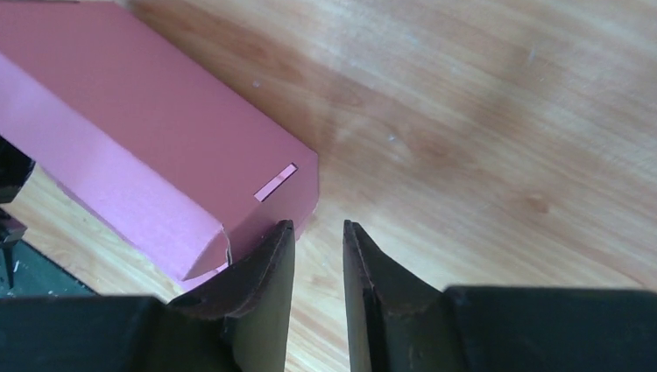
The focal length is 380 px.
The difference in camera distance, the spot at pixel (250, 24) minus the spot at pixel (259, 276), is 3.1 inches.
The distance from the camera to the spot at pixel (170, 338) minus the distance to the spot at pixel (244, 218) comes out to -3.0 inches.
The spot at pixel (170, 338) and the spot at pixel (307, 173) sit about 5.0 inches from each other.
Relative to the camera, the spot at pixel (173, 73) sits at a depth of 6.2 inches.
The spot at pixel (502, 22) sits 5.1 inches from the camera.
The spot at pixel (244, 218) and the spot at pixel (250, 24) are 3.8 inches apart.
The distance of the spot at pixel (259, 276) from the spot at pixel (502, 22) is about 4.6 inches.
